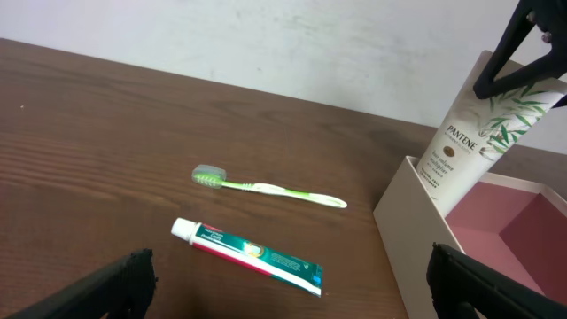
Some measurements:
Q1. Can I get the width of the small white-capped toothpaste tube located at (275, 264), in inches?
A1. 0.8 in

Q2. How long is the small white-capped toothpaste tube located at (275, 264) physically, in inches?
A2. 5.7 in

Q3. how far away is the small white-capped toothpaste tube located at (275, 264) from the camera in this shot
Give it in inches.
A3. 10.1 in

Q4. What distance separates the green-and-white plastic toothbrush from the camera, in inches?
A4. 13.1 in

